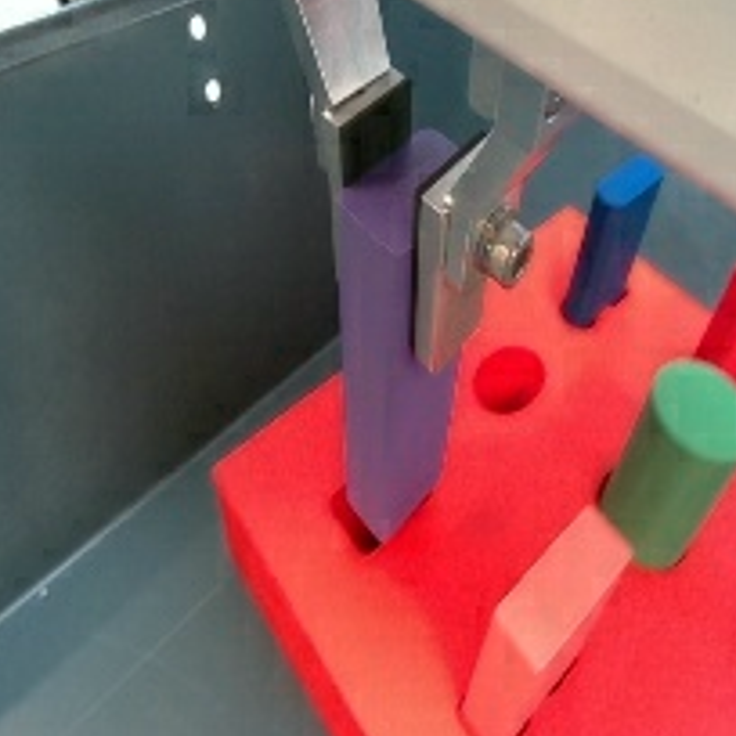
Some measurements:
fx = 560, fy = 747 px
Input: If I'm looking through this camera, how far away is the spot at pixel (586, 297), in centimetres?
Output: about 26.1 cm
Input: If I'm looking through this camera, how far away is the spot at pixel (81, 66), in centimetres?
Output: about 21.2 cm
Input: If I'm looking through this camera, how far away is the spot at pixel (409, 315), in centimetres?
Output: about 14.5 cm
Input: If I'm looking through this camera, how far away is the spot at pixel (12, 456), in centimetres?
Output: about 22.5 cm
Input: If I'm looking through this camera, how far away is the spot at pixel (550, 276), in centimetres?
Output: about 29.1 cm
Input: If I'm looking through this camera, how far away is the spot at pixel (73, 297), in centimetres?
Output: about 22.8 cm
